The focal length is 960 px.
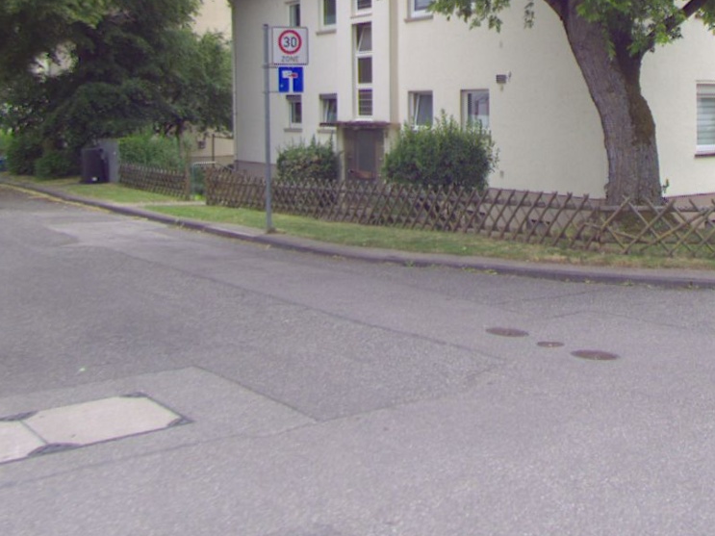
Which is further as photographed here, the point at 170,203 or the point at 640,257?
the point at 170,203

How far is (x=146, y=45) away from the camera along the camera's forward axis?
3063 cm

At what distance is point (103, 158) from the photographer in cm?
2873

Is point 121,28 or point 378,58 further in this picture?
point 121,28

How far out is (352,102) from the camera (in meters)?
25.6

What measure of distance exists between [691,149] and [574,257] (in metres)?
8.57

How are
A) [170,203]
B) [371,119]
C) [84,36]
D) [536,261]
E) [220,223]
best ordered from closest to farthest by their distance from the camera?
[536,261], [220,223], [170,203], [371,119], [84,36]

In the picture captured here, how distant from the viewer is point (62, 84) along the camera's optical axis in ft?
97.5

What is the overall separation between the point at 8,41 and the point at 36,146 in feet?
18.1

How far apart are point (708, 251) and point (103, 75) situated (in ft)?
72.5

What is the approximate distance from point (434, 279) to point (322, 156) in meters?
16.0

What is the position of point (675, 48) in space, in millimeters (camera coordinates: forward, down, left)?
(17983, -4111, -6252)

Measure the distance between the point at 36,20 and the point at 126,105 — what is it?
3.58 metres

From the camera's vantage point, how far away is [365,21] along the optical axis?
25.3 m

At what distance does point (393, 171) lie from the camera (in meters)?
17.4

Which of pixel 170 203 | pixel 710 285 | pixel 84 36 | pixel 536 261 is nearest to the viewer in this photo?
pixel 710 285

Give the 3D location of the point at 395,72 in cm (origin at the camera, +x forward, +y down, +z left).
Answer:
(2391, -476, -97)

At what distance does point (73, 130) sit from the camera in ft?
101

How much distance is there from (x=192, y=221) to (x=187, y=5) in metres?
20.6

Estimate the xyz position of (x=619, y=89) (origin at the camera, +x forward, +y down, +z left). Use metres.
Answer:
(13.58, -2.52, -3.85)

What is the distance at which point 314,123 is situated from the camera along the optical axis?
28140 millimetres

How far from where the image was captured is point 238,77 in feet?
107

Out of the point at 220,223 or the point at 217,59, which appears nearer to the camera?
the point at 220,223
